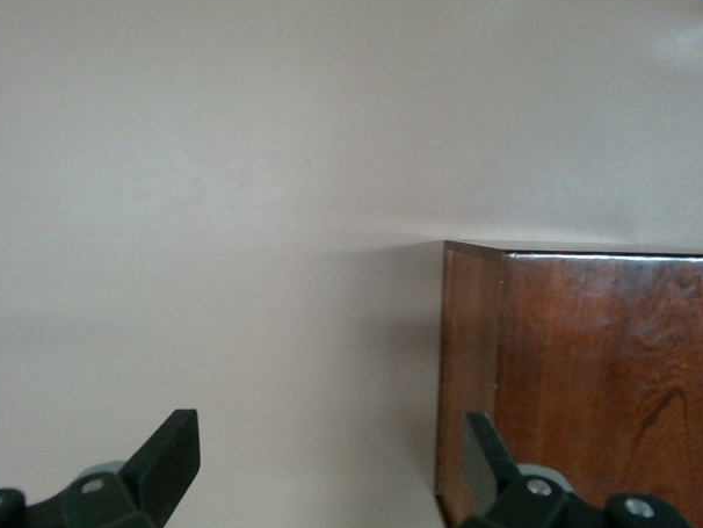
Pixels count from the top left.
camera depth of pixel 700,152 (cm) ... 56.9
pixel 600,303 camera distance (cm) ... 36.7
spatial distance pixel 594,469 to pixel 57,218 (cm) ... 64.7
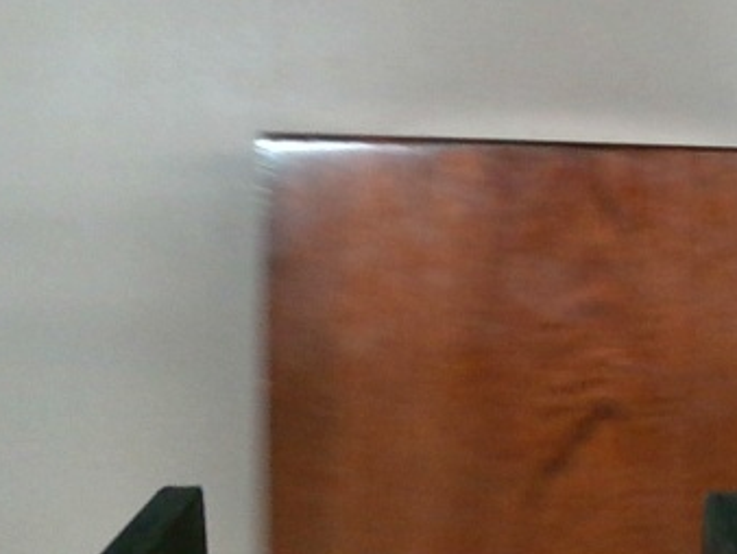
camera depth of pixel 88,341 (cm) ... 66.4
pixel 284,544 camera distance (cm) ... 41.5
spatial distance pixel 443,112 to pixel 291,524 (cm) ... 29.1
